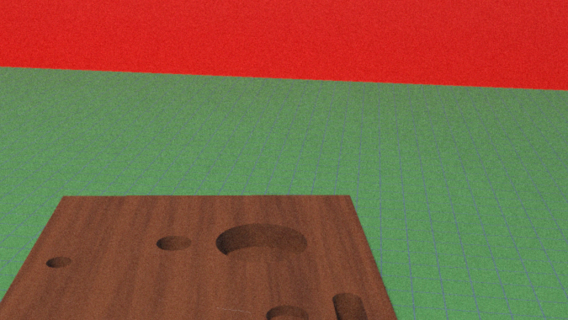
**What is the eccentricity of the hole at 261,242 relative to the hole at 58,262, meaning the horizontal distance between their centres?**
8 cm

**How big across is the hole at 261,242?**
4 cm

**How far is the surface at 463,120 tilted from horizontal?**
0 degrees

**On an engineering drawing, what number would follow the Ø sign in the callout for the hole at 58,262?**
1 cm

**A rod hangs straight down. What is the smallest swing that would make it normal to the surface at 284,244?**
89 degrees

